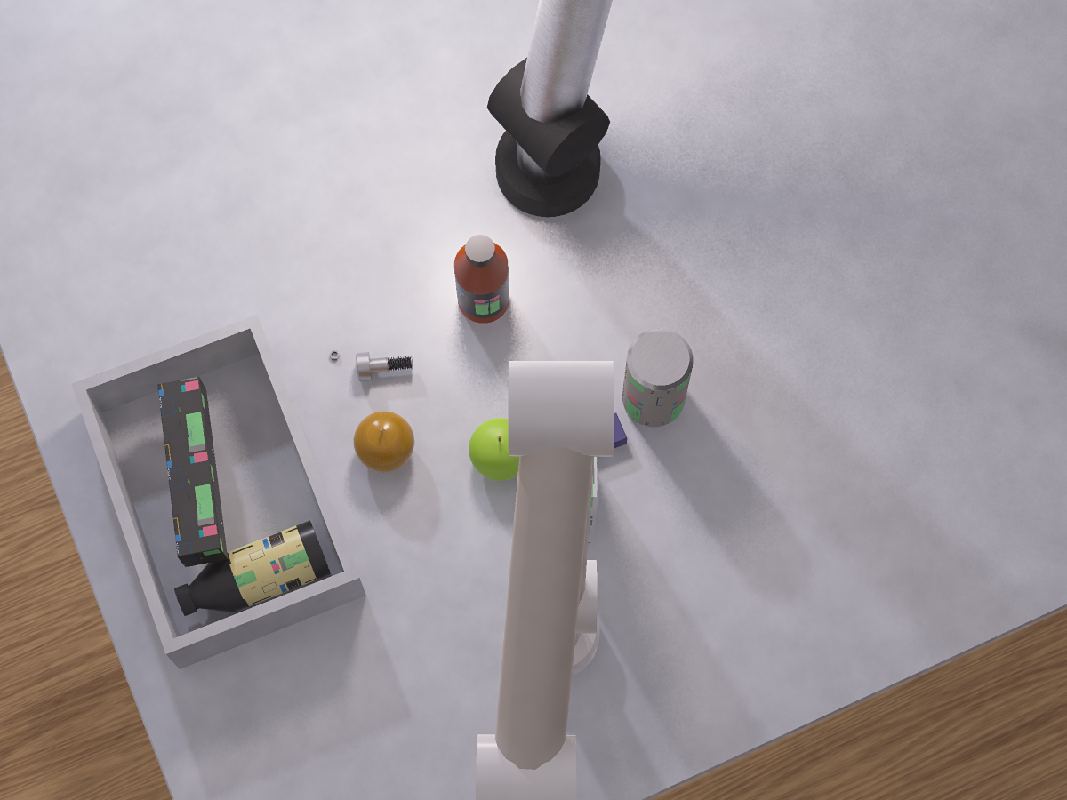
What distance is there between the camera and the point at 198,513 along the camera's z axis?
186.2 cm

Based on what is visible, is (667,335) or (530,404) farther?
(667,335)

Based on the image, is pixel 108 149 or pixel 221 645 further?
pixel 108 149

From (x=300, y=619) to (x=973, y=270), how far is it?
0.805 metres

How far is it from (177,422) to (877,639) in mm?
737

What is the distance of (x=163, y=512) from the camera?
6.403 feet

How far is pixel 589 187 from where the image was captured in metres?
2.041

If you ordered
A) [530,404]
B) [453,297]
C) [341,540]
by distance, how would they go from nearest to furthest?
[530,404], [341,540], [453,297]

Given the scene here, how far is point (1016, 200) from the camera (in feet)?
6.786

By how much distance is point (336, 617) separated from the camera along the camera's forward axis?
1.918 metres

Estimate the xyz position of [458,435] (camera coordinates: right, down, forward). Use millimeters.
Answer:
(-79, 37, 1981)

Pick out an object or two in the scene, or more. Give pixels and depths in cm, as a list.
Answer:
- bottle (256,572): 187.2 cm

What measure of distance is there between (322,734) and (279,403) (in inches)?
13.16

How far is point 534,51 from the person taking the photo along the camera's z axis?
6.021 ft

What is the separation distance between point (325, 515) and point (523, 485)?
0.558 m

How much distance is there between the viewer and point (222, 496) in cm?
195.7

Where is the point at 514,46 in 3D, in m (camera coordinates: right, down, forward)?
(-0.022, -0.398, 2.133)

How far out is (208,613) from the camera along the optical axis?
191.6 cm
